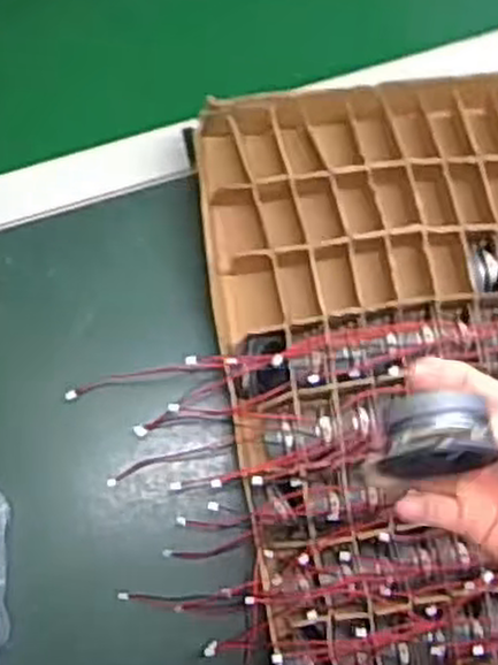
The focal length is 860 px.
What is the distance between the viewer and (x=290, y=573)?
61.9cm

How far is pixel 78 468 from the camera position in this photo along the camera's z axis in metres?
0.661

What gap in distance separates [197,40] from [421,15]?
0.213 m

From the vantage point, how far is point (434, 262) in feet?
2.178

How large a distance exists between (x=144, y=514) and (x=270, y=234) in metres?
0.239

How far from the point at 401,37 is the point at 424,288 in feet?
1.023

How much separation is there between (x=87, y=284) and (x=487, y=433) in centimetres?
41.9

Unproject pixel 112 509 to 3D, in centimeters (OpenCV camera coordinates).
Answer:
(-10.7, 13.8, 66.0)

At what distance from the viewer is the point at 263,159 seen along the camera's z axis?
67.7 centimetres

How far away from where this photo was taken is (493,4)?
2.700 ft

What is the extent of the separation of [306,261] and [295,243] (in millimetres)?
17

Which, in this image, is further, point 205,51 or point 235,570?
point 205,51

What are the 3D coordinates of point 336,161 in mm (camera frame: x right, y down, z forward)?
(66, -128, 672)

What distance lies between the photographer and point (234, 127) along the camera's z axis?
674 millimetres

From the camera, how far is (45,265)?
683 millimetres

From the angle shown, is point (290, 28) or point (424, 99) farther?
point (290, 28)

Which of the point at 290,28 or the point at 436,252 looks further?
the point at 290,28

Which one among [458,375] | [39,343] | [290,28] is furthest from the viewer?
[290,28]

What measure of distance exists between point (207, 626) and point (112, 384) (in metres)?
0.202

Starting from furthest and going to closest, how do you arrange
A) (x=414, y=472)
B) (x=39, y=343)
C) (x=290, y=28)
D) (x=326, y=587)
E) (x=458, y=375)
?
(x=290, y=28)
(x=39, y=343)
(x=326, y=587)
(x=458, y=375)
(x=414, y=472)

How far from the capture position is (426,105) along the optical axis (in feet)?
2.259

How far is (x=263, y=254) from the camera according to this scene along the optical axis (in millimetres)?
657

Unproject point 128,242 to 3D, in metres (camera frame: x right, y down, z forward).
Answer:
(-0.096, -0.070, 0.690)
